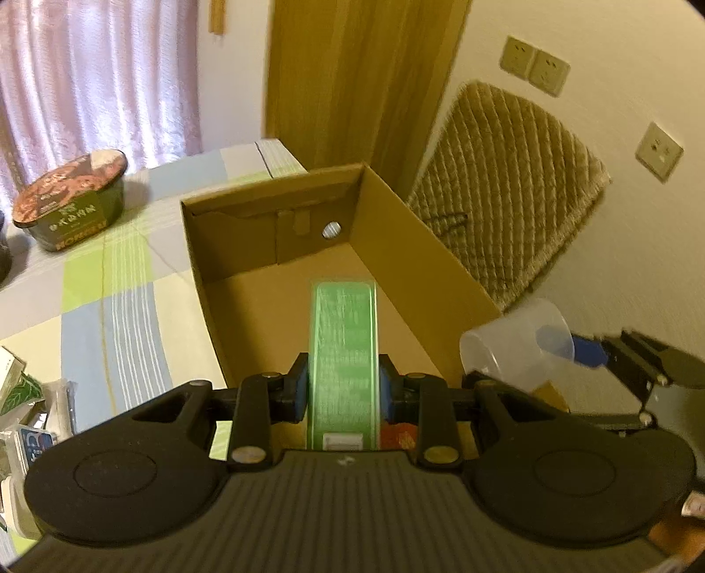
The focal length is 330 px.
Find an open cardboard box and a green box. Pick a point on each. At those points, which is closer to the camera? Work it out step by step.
Open cardboard box: at (423, 247), depth ≈ 32.3 cm
Green box: at (344, 353), depth ≈ 12.7 cm
Comparison: 12.7 < 32.3
Closer: green box
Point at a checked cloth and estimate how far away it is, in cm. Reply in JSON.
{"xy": [110, 282], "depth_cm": 36.0}
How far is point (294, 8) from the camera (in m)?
0.43
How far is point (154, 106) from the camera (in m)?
1.08
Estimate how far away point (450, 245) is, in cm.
85.9
